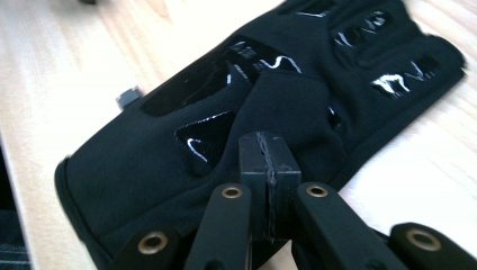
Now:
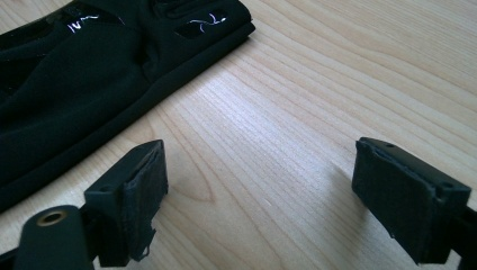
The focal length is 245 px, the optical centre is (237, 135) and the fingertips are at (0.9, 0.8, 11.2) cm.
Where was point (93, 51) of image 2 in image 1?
[280, 109]
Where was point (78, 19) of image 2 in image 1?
[252, 63]
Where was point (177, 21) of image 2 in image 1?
[372, 72]
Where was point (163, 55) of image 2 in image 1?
[361, 118]
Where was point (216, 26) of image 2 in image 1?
[425, 83]
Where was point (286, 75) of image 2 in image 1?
out of view
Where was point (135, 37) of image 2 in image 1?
[324, 93]
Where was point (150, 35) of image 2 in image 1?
[336, 87]
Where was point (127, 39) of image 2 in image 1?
[317, 97]
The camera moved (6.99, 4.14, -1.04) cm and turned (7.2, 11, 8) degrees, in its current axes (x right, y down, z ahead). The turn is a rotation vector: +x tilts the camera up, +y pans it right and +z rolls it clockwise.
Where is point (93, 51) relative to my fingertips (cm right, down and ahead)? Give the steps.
Same point in image 1: (280, 109)
Lens distortion: small
With the camera's turn undone = (280, 109) rotated by (-7.2, -11, -8) degrees = (231, 138)
Shift in x = 231 - 93 = 138 px
Pixels from centre = 231 - 237 = -6 px
Depth = (focal length × move right - pixels from centre × move ahead) / shift = (245 × 6.99 - (-6) × (-1.04)) / 138 = (1712.55 - 6.24) / 138 = 1706.31 / 138 = 12.4 cm
Right of the camera = (x - centre x) × depth / focal length = (93 - 237) × 12.4 / 245 = -7.3 cm
Down from the camera = (y - centre y) × depth / focal length = (51 - 135) × 12.4 / 245 = -4.3 cm
From the fingertips = (right, down, depth) - fingertips = (-7.3, -4.3, 12.4) - (0.9, 0.8, 11.2) = (-8.2, -5.1, 1.2) cm
Is that point where the fingertips would close? no
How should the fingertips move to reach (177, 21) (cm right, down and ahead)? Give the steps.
Same point in image 1: (372, 72)
Lens distortion: small
With the camera's turn undone = (372, 72) rotated by (-7.2, -11, -8) degrees = (307, 94)
Shift in x = 307 - 177 = 130 px
Pixels from centre = 307 - 237 = 70 px
Depth = (focal length × move right - pixels from centre × move ahead) / shift = (245 × 6.99 - 70 × (-1.04)) / 130 = (1712.55 - (-72.8)) / 130 = 1785.35 / 130 = 13.7 cm
Right of the camera = (x - centre x) × depth / focal length = (177 - 237) × 13.7 / 245 = -3.4 cm
Down from the camera = (y - centre y) × depth / focal length = (21 - 135) × 13.7 / 245 = -6.4 cm
From the fingertips = (right, down, depth) - fingertips = (-3.4, -6.4, 13.7) - (0.9, 0.8, 11.2) = (-4.3, -7.2, 2.5) cm
Is that point where the fingertips would close? no
